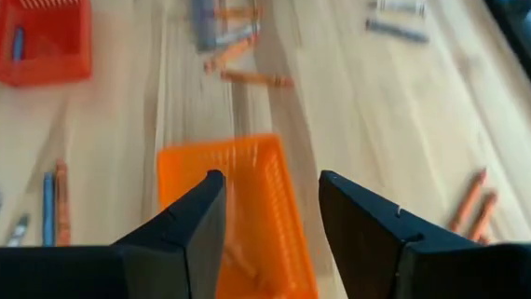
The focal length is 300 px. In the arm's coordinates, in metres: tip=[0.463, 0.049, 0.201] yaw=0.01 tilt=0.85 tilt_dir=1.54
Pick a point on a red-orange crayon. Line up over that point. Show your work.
Red-orange crayon: at (241, 264)
Where the gripper would land: (250, 251)
Offset right in the image ≈ -0.008 m
Offset up in the image ≈ -0.012 m
Image right, in the arm's axes = (cos(yaw), sin(yaw)) = (cos(0.01), sin(0.01)) = (1.000, 0.010)
Image up, in the arm's axes = (-sin(yaw), cos(yaw)) = (-0.010, 1.000)
Move = offset right × image right + offset up × image up = -0.008 × (1.000, 0.010) + (-0.012) × (-0.010, 1.000) = (-0.008, -0.012) m
Target = tip + move = (0.463, 0.049) + (-0.008, -0.012) = (0.455, 0.037) m
Length of the move = √((-0.008)² + (-0.012)²) = 0.014 m
Lined up to begin with (within 0.02 m)? 0.014 < 0.02, so yes
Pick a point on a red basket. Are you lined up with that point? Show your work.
Red basket: at (30, 20)
Where the gripper would land: (250, 251)
Offset right in the image ≈ -0.290 m
Offset up in the image ≈ 0.278 m
Image right, in the arm's axes = (cos(yaw), sin(yaw)) = (cos(0.01), sin(0.01)) = (1.000, 0.010)
Image up, in the arm's axes = (-sin(yaw), cos(yaw)) = (-0.010, 1.000)
Move = offset right × image right + offset up × image up = -0.290 × (1.000, 0.010) + 0.278 × (-0.010, 1.000) = (-0.293, 0.275) m
Target = tip + move = (0.463, 0.049) + (-0.293, 0.275) = (0.170, 0.324) m
Length of the move = √((-0.293)² + 0.275²) = 0.402 m
Lined up (within 0.02 m)? 0.402 ≥ 0.02, so no
